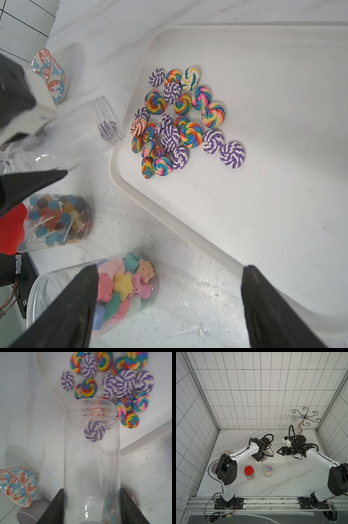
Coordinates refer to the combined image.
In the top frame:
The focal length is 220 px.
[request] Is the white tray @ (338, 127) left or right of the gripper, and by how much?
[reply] Laterally, the white tray @ (338, 127) lies away from the gripper tips by 5.5 inches to the right.
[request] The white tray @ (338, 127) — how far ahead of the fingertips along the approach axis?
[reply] In the gripper's forward direction, the gap from the tips to the white tray @ (338, 127) measures 4.3 inches.
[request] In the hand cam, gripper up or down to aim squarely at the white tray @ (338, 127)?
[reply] To line up on the white tray @ (338, 127), the camera view shows the gripper should go up.
